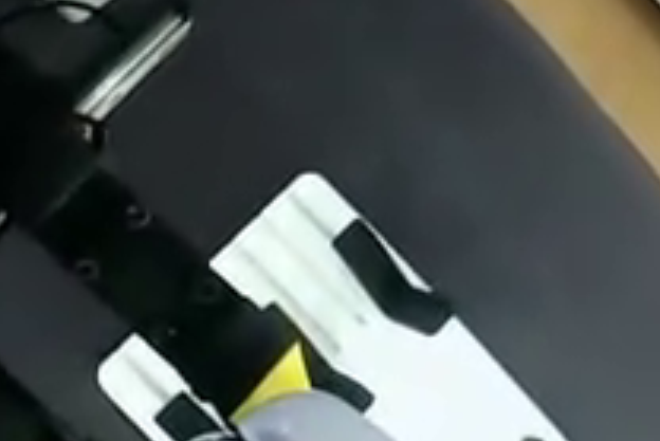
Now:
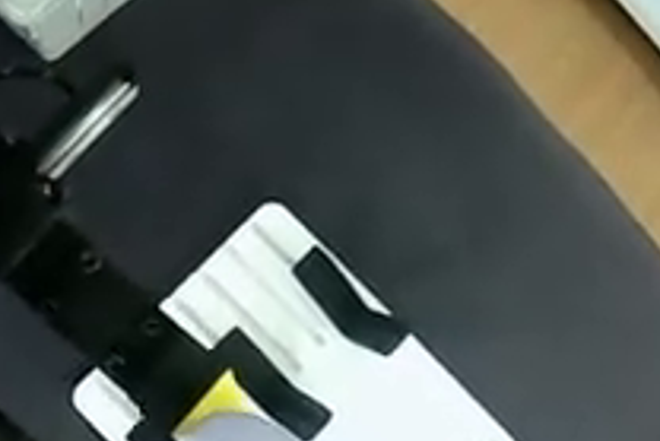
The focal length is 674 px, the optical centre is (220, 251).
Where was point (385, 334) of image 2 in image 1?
[428, 314]
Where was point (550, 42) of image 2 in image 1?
[577, 26]
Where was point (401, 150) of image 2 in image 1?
[443, 123]
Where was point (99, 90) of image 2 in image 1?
[149, 24]
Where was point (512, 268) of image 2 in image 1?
[555, 248]
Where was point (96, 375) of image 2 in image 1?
[126, 352]
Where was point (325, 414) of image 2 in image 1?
[367, 397]
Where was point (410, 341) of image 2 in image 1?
[453, 322]
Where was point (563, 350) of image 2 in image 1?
[605, 335]
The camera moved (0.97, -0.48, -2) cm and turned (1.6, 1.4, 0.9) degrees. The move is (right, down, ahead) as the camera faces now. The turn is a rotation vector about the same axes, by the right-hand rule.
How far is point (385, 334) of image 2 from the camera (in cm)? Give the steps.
In image 1: (428, 314)
Lens distortion: too large to triangulate
Depth: about 33.9 cm
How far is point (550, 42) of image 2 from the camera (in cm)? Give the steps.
In image 1: (577, 26)
Lens distortion: too large to triangulate
Depth: about 129.9 cm
